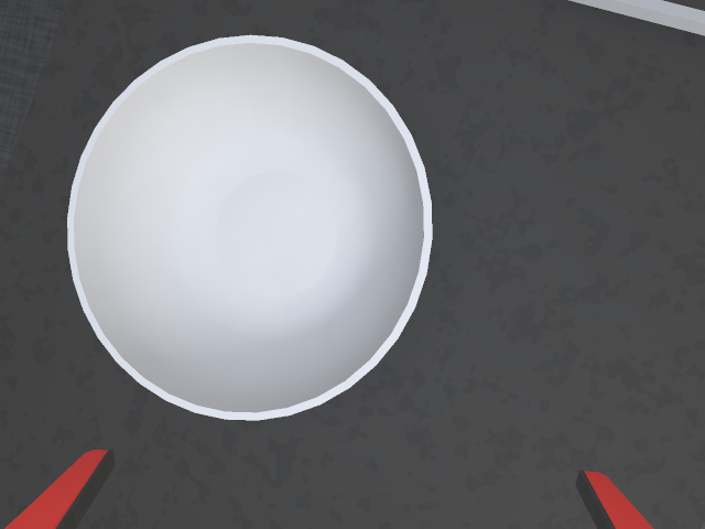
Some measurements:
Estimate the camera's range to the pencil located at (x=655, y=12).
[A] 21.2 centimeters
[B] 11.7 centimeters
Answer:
A
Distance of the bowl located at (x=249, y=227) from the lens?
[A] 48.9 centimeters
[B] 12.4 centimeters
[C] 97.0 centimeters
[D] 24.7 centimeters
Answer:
D
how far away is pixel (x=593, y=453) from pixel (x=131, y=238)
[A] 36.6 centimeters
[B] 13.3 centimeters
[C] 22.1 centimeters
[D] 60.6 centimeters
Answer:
C
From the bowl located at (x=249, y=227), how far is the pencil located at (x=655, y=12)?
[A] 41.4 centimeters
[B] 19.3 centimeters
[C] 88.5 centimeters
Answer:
B
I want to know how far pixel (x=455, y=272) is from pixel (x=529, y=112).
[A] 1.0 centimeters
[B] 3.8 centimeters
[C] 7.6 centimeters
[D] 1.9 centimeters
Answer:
C
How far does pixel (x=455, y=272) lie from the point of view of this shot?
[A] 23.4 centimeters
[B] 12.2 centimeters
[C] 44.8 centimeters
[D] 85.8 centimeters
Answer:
A
